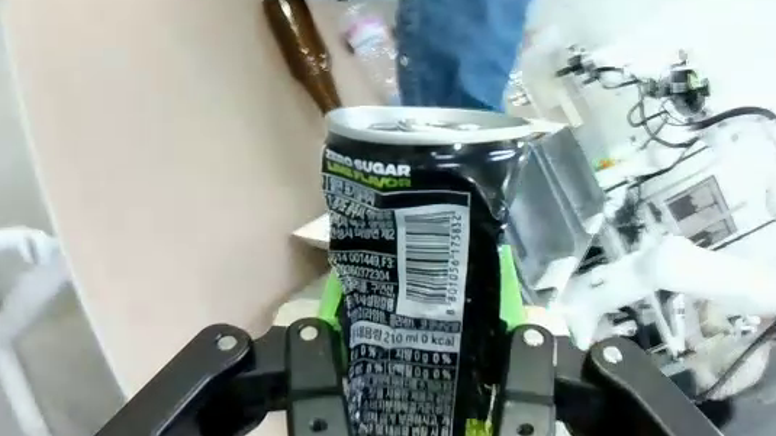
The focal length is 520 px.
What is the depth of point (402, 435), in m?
0.121
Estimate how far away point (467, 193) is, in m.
0.109
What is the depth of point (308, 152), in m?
0.631
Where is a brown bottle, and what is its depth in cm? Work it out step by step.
Pixel: (290, 21)
Opposite edges: (285, 57), (322, 40)
Apparent size = √((322 − 285)² + (57 − 40)²) = 41 px
Physical size ≈ 5.5 cm
Depth = focal length × physical size ÷ apparent size = 520 × 5.5 ÷ 41 = 69.8 cm
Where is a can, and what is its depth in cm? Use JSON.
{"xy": [417, 177], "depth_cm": 10.8}
